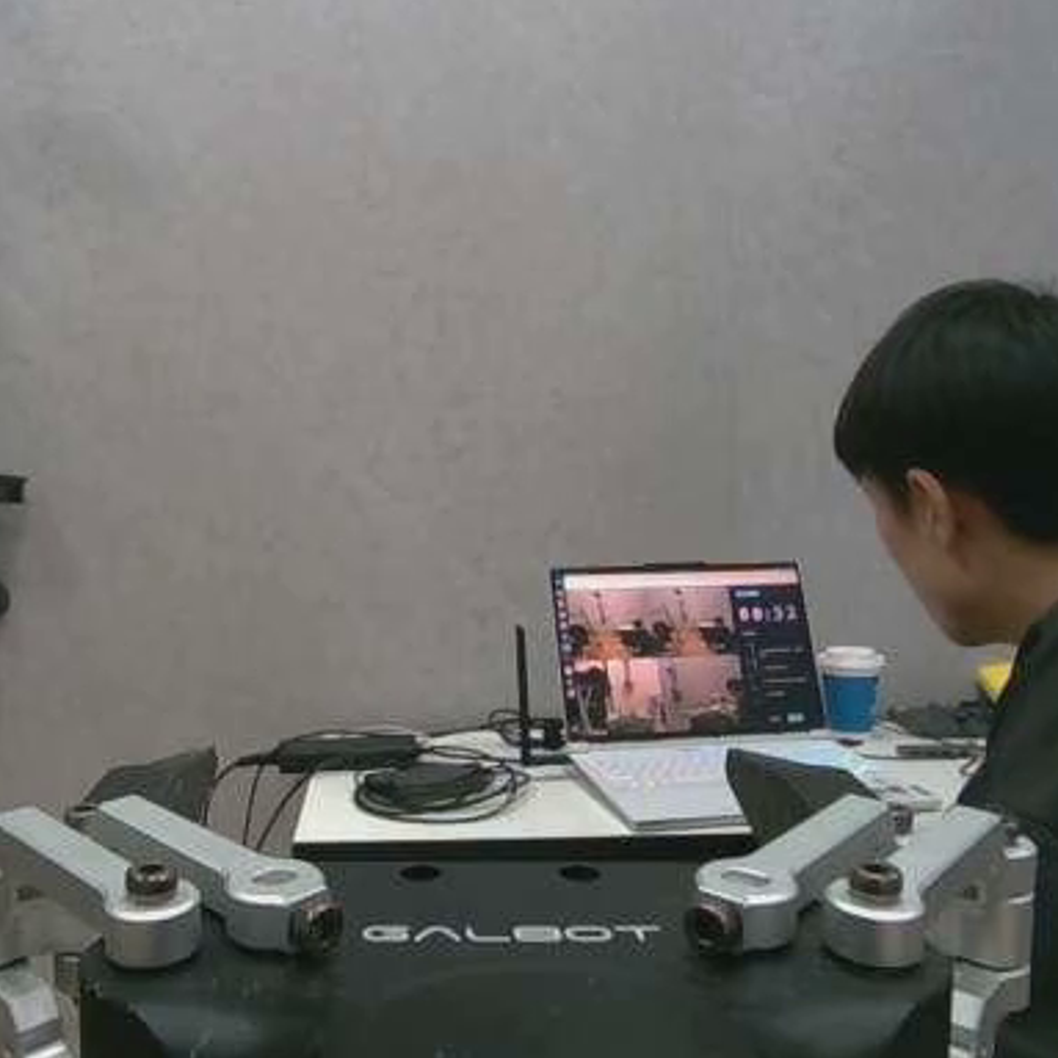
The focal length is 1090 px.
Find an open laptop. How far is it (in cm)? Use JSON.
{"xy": [680, 683], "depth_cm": 137.5}
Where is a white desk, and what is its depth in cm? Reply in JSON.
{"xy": [382, 824], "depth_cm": 114.4}
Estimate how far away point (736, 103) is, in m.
1.606
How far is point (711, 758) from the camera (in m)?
1.295
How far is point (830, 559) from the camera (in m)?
1.626
